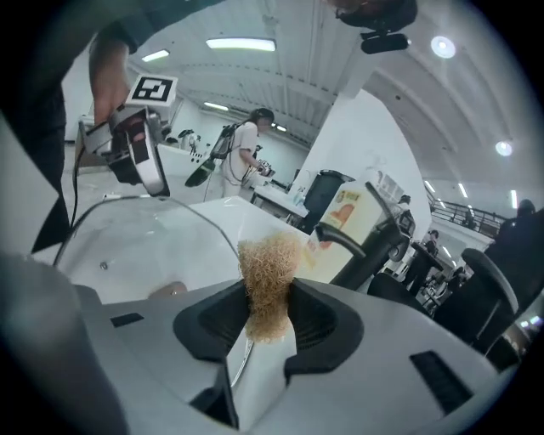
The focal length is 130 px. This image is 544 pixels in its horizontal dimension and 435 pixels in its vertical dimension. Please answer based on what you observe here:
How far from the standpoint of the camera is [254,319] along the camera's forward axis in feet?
0.324

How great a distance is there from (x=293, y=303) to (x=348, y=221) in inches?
7.47

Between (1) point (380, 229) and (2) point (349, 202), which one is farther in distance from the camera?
(2) point (349, 202)

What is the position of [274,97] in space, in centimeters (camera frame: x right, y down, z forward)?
(15.3, -321.7, 278.5)

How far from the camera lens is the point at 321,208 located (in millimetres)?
1453

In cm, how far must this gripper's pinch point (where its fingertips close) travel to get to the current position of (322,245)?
19.1

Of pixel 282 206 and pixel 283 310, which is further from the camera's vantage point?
pixel 282 206

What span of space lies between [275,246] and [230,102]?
5691 millimetres

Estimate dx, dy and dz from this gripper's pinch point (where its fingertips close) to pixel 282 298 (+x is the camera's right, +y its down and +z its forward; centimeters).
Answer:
(1.8, 1.6, -1.1)

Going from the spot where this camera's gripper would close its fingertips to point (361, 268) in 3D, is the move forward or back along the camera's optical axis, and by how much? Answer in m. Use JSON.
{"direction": "forward", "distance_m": 0.050}

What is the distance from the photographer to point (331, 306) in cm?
6.1

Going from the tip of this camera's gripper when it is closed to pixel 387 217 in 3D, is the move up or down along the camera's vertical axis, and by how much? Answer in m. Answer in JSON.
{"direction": "up", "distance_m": 0.049}

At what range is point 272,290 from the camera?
94 mm

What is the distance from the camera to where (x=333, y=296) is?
0.229 ft

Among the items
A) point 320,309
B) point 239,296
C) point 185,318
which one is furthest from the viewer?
point 239,296

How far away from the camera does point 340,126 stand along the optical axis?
5.615 ft

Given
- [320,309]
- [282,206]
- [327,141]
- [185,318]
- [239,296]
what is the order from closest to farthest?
[185,318] → [320,309] → [239,296] → [282,206] → [327,141]

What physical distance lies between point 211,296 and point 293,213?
40.40 inches

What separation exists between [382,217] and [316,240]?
0.148 metres

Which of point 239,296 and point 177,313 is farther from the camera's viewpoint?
point 239,296

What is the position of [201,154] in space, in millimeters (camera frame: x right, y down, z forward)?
(-1950, -1750, 3239)

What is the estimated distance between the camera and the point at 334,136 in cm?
176.7

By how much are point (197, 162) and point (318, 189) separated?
335.7 centimetres

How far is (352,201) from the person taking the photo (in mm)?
229

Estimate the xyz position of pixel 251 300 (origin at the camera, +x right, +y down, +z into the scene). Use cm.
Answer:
(-1.5, 7.1, 9.6)

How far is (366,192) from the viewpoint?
20.5cm

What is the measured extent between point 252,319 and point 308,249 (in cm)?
22.2
